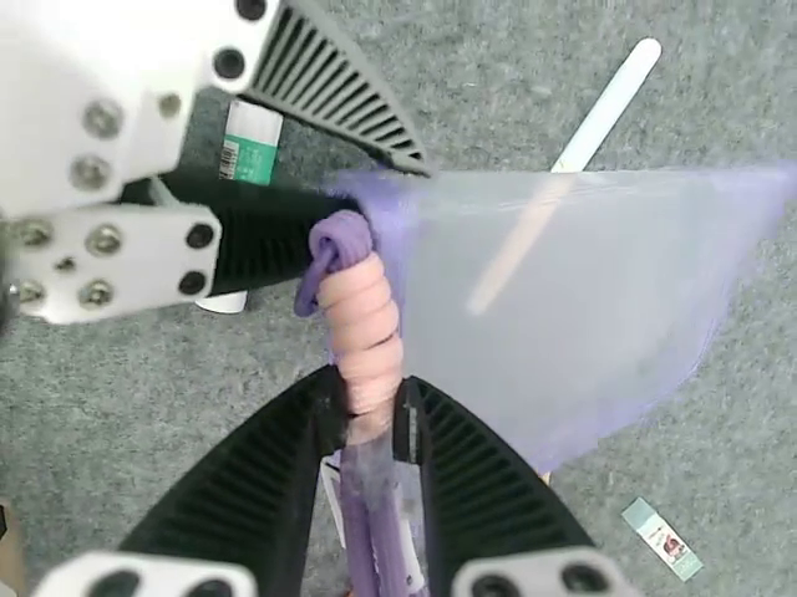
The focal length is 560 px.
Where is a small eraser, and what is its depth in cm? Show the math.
Position in the image: (656, 535)
Opposite edges: (651, 550), (674, 529)
Apparent size = sqrt((674 - 651)^2 + (550 - 529)^2) = 31 px
Physical size: about 1.8 cm
Distance = focal length * physical size / apparent size = 560 * 1.8 / 31 = 32.5 cm
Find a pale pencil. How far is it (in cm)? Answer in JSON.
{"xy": [604, 100], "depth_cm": 24.1}
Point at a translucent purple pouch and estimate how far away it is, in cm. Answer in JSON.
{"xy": [561, 310], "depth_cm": 25.9}
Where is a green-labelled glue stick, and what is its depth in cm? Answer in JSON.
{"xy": [253, 136], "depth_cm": 20.6}
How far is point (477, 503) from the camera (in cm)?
9.0
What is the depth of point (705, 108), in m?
0.26
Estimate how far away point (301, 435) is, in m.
0.10
